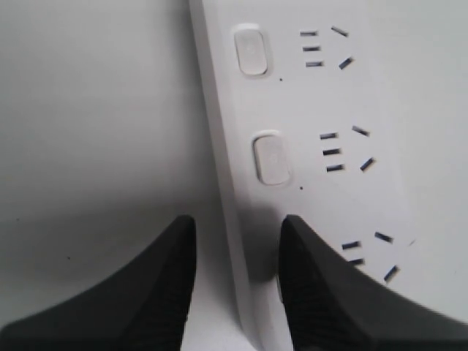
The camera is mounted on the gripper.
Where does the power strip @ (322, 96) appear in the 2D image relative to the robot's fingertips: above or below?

above

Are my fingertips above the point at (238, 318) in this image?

yes

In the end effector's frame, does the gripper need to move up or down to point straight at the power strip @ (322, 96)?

up

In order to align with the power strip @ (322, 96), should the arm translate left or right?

right

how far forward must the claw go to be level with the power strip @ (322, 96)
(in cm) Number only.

3.5

